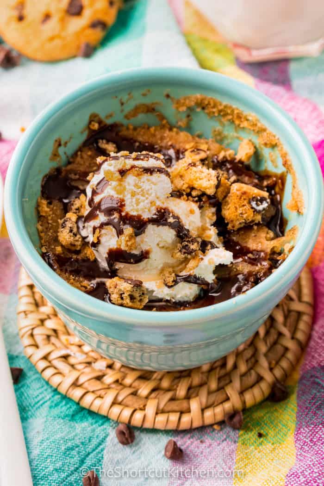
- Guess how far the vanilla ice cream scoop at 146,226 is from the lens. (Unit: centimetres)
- 27.6 centimetres.
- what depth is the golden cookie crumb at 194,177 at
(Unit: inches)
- 11.3 inches.
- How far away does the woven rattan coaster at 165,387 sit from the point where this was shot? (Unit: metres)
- 0.302 metres.
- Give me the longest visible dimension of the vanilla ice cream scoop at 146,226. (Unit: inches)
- 2.3 inches.
